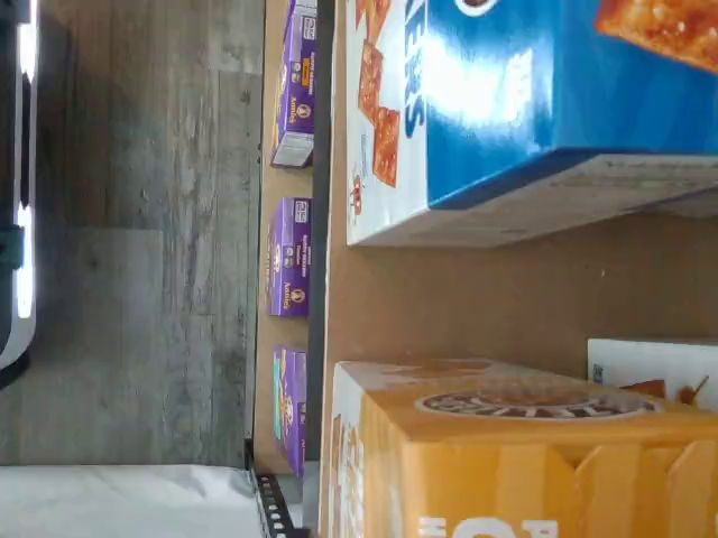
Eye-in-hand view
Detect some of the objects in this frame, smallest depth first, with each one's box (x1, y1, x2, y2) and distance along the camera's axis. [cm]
1. blue cracker box: [346, 0, 718, 247], 16.6 cm
2. white box: [588, 338, 718, 410], 27.8 cm
3. purple box: [266, 197, 312, 317], 77.1 cm
4. purple box: [275, 346, 306, 476], 78.1 cm
5. purple box: [270, 0, 316, 167], 78.5 cm

